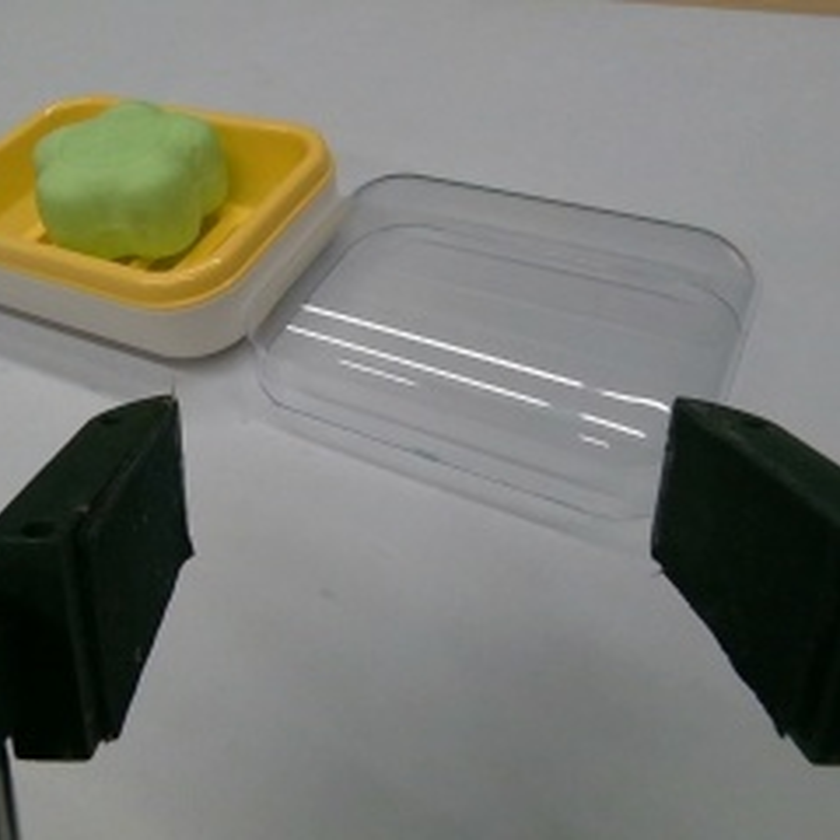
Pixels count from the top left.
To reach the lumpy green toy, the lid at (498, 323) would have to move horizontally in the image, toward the left.
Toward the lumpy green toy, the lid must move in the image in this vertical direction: up.
